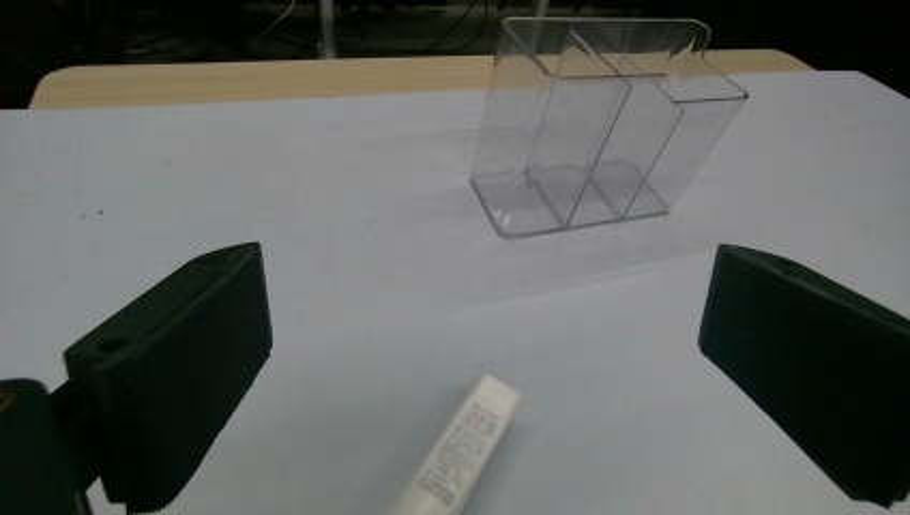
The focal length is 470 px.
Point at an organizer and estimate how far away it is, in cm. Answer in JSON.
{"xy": [599, 121], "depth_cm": 22.6}
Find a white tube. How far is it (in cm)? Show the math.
Pixel: (462, 445)
Endpoints: (436, 441), (480, 471)
Size in pixels = √((480 - 436)² + (471 - 441)²) = 53 px
Real size ≈ 1.9 cm
Distance from the camera = focal length · real size / size in pixels = 470 · 1.9 / 53 = 16.8 cm
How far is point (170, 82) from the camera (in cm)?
35.9
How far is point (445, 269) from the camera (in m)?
0.251
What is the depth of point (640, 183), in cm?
27.4
